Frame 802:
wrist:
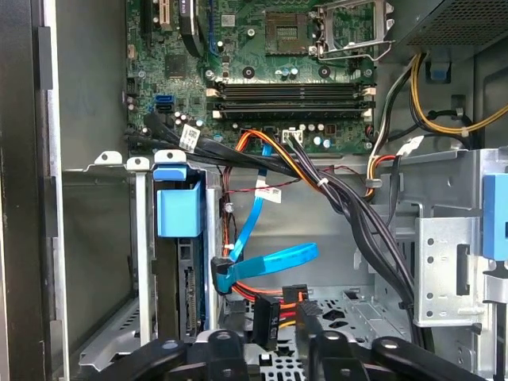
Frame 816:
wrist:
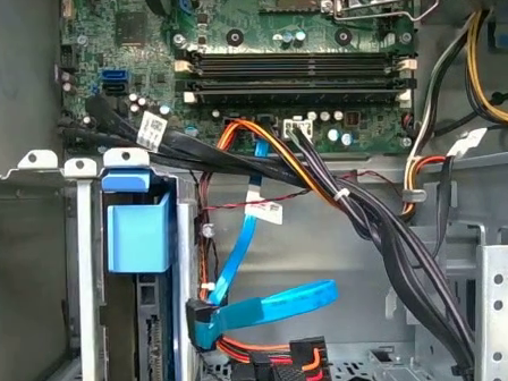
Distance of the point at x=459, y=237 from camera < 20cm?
No.
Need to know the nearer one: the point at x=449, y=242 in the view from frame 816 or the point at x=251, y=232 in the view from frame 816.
The point at x=251, y=232 in the view from frame 816 is closer to the camera.
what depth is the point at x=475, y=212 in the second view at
The depth is 24.0cm.
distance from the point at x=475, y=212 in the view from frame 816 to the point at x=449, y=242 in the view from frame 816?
Straight line: 9.0cm.
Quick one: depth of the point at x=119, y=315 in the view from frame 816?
It's 17.5cm away.
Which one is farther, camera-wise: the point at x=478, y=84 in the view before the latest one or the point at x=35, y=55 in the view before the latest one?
The point at x=478, y=84 in the view before the latest one is further.
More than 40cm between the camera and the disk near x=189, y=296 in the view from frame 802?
No.
